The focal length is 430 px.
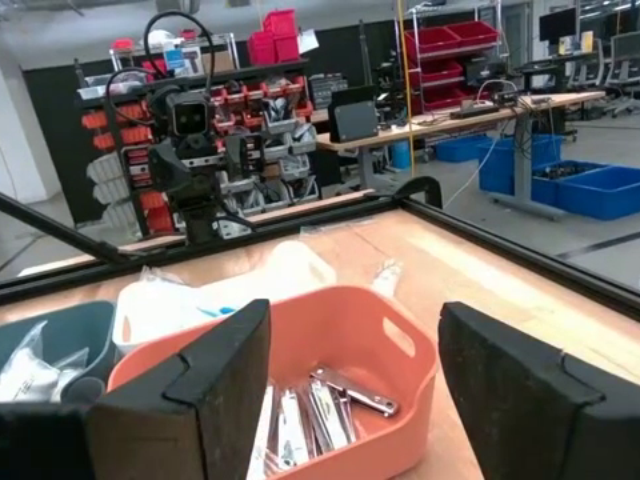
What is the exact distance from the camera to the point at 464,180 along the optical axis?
397.1 cm

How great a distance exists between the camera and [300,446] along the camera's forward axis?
306mm

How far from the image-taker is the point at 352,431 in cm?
31.3

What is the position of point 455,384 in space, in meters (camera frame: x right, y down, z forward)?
(0.030, 0.032, 0.095)

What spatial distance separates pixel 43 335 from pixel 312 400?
0.274m

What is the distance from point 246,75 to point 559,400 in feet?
8.814

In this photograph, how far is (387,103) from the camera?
3.047 meters

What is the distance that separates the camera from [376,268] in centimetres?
59.3

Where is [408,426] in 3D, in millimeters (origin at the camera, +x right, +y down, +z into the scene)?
(54, 114, 263)

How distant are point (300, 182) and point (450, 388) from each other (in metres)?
2.524

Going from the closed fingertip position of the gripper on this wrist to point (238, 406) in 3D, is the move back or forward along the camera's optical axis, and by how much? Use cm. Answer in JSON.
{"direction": "back", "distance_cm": 3.3}

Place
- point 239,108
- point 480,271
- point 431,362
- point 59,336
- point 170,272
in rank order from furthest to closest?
point 239,108 > point 170,272 > point 480,271 > point 59,336 > point 431,362

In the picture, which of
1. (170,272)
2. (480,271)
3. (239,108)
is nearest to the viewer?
(480,271)

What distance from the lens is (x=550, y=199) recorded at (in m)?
3.211

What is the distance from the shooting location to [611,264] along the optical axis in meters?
2.339

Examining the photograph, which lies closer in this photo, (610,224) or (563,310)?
(563,310)

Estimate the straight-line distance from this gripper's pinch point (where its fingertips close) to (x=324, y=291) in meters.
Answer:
0.267

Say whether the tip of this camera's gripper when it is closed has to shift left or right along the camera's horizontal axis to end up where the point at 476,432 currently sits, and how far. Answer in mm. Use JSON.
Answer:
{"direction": "right", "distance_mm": 24}

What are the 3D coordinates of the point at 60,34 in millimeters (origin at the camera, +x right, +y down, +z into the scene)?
(-2416, -1917, 3920)

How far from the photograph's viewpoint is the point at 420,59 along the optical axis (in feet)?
11.319

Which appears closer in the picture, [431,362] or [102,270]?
[431,362]

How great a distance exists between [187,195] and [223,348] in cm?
65.9

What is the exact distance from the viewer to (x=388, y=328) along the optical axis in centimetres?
36.1

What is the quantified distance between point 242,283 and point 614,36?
5.055 meters

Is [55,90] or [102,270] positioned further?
[55,90]

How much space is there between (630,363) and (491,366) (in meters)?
0.341

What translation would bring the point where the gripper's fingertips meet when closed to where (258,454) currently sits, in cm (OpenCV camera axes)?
(-5.2, 13.3, 19.5)
